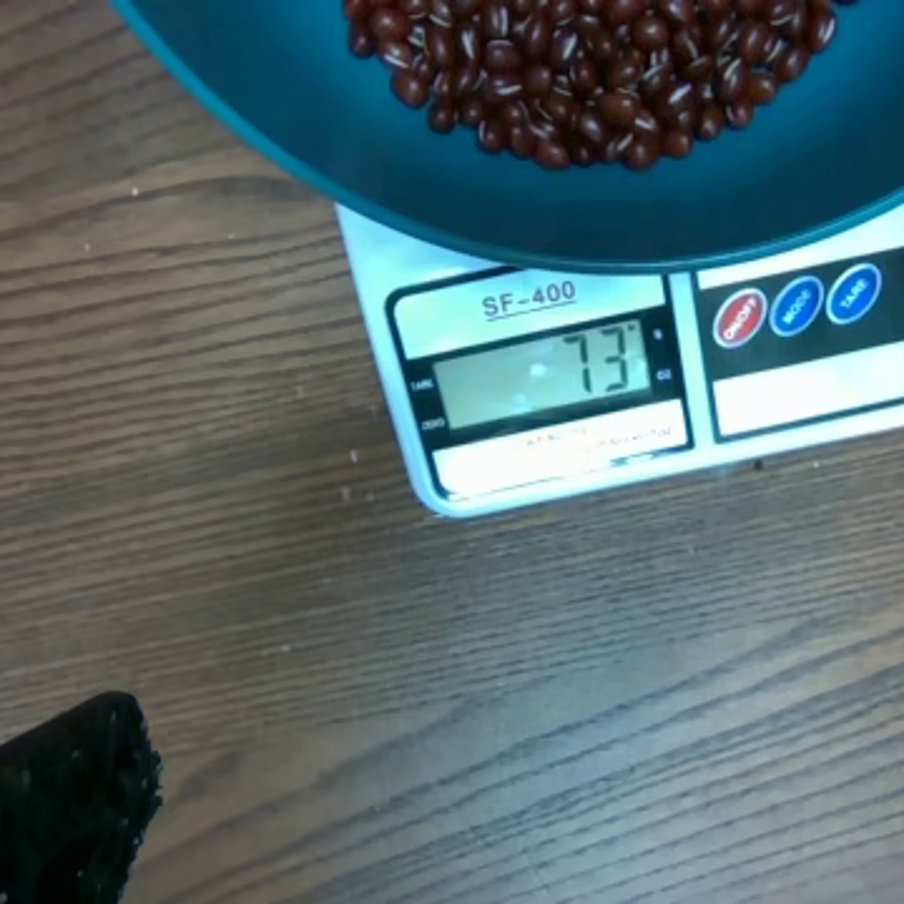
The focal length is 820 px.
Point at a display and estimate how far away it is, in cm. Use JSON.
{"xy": [553, 372], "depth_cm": 20.5}
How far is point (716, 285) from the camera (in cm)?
20.0
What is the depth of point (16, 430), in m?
0.222
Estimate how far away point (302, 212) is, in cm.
21.1
